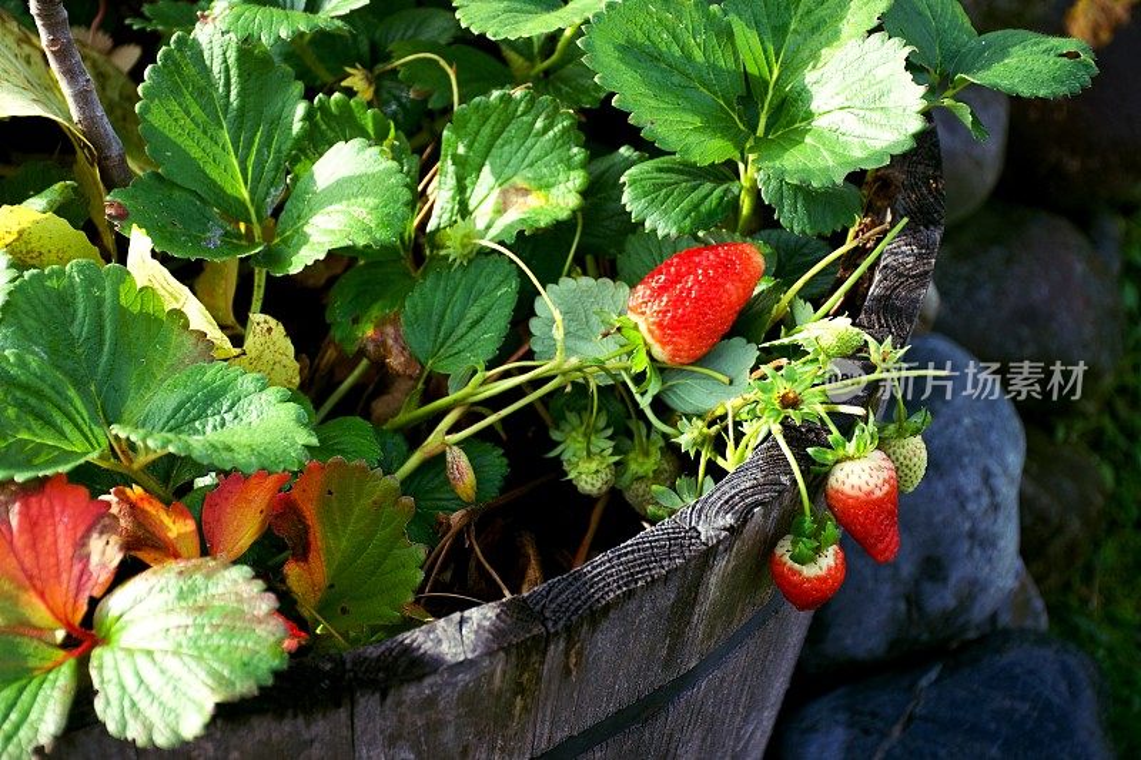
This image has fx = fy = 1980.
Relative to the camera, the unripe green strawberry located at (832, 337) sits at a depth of 59.9 cm.
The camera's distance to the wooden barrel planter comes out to 55.0 cm.
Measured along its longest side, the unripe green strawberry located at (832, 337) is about 2.2 cm.
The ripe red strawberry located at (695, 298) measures 2.9 cm across.
